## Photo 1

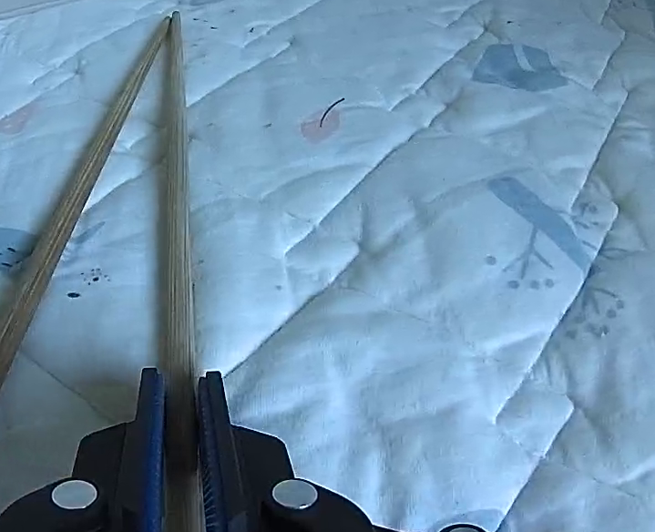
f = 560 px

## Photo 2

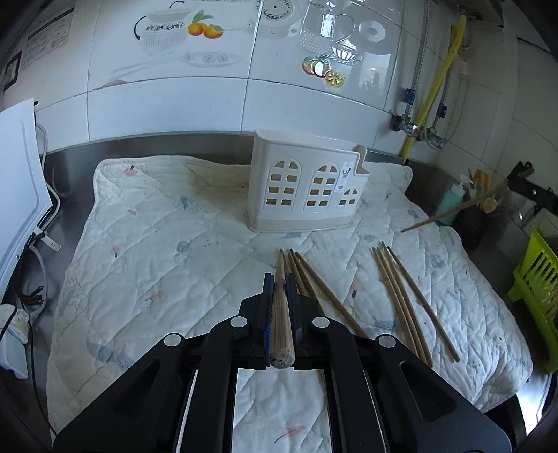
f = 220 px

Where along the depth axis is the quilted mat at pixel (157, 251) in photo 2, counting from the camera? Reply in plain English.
The range from the camera to the quilted mat at pixel (157, 251) in photo 2 is 0.255m.

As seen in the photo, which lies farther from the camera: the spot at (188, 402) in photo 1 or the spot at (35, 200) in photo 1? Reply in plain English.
Between the spot at (188, 402) in photo 1 and the spot at (35, 200) in photo 1, the object deeper in the scene is the spot at (35, 200) in photo 1.

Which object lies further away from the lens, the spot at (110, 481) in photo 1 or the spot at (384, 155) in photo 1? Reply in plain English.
Looking at the spot at (110, 481) in photo 1 and the spot at (384, 155) in photo 1, the one further back is the spot at (384, 155) in photo 1.

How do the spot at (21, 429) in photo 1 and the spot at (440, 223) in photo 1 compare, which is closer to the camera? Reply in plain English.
Of the spot at (440, 223) in photo 1 and the spot at (21, 429) in photo 1, the one nearer the lens is the spot at (21, 429) in photo 1.

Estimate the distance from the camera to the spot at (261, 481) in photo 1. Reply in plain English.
Along the camera's viewing axis, the spot at (261, 481) in photo 1 is 0.081m out.

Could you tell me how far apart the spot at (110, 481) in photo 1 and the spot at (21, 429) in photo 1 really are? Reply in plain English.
From the spot at (110, 481) in photo 1 to the spot at (21, 429) in photo 1 it is 0.060m.

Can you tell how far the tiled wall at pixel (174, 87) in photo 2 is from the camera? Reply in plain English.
The estimated depth of the tiled wall at pixel (174, 87) in photo 2 from the camera is 0.292m.

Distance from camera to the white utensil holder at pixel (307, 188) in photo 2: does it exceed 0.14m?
yes

